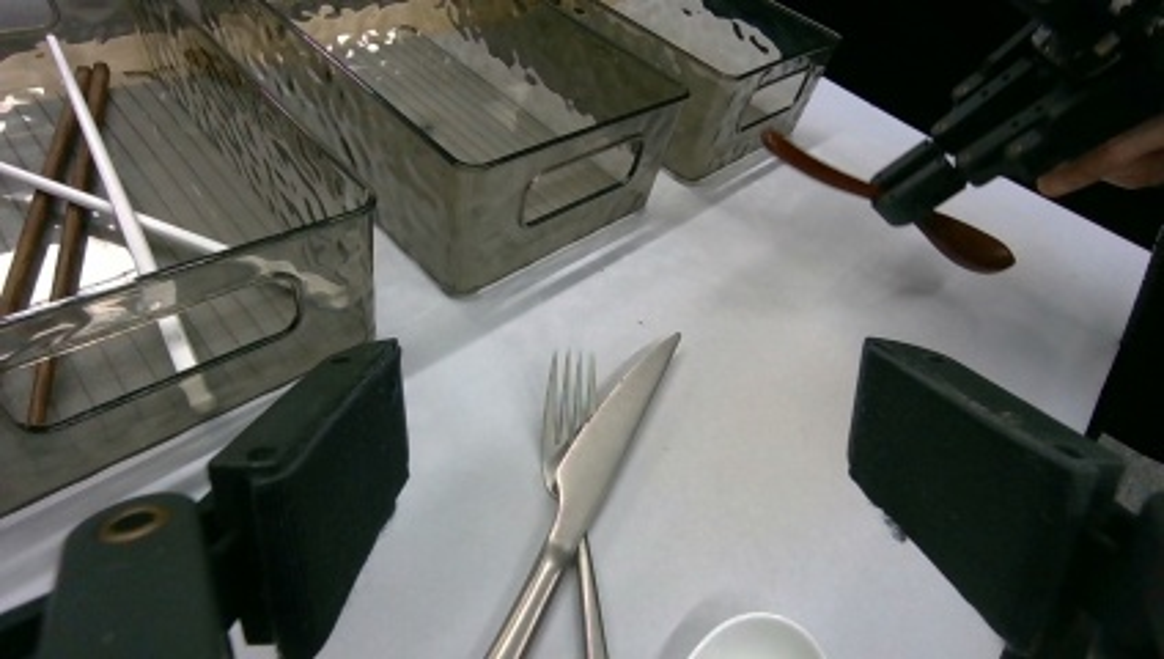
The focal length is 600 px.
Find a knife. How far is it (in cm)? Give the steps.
Position in the image: (591, 459)
Endpoints: (557, 483), (599, 503)
Size in pixels = √((599 − 557)² + (503 − 483)²) = 47 px
True size ≈ 1.8 cm
Distance = focal length × true size ÷ size in pixels = 600 × 1.8 ÷ 47 = 23.0 cm
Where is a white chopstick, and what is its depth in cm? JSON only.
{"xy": [199, 399], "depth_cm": 20.9}
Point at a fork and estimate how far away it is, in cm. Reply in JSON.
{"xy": [572, 396], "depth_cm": 26.5}
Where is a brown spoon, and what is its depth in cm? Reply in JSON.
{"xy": [967, 245], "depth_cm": 33.8}
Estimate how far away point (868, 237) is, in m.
0.405
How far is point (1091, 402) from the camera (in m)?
0.341
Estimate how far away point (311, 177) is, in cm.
24.1
